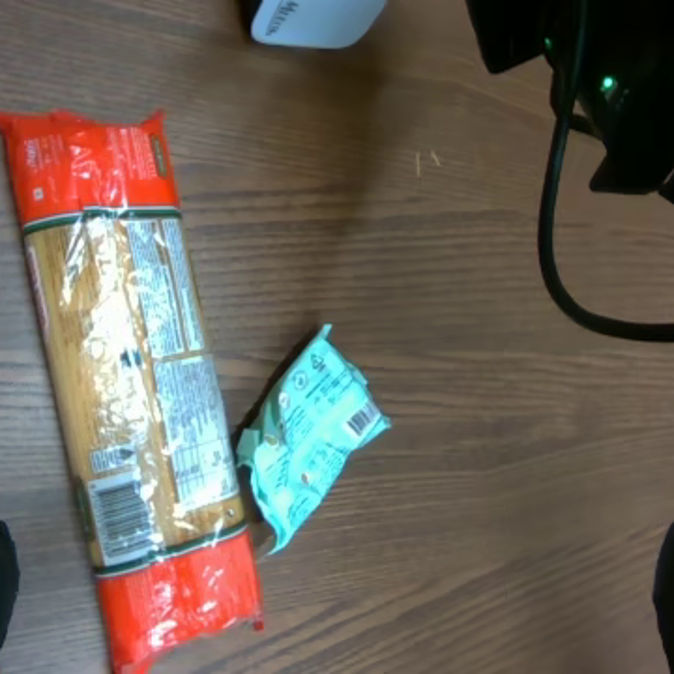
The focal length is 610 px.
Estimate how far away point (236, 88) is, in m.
0.401
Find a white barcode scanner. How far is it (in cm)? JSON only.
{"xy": [296, 27], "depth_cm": 40.2}
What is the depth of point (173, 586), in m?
0.315
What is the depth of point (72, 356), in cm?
31.0
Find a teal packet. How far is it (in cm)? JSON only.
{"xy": [321, 420], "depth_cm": 37.5}
